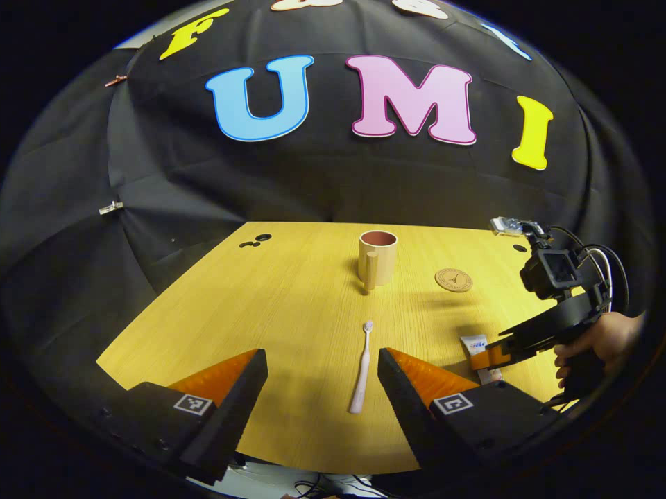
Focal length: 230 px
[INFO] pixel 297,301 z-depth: 0.404m
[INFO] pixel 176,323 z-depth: 0.330m
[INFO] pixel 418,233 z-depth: 0.655m
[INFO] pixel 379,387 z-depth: 0.233m
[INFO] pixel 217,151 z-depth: 0.569m
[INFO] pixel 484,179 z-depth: 0.543m
